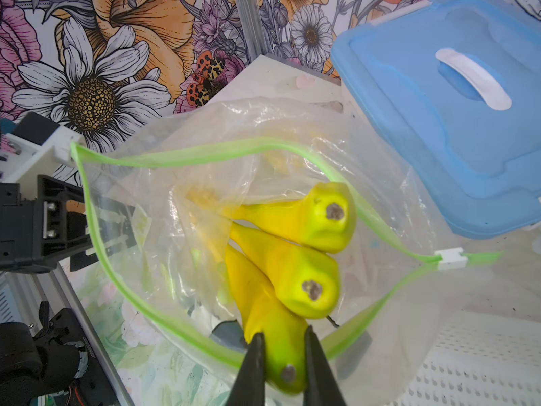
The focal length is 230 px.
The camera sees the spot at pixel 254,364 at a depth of 2.6 in.
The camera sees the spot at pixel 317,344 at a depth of 2.9 in.
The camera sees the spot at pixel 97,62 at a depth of 18.7 in.
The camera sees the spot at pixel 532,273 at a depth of 11.9 in.
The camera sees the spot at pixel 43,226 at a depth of 7.3 in.
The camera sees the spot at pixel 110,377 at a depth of 14.2 in.
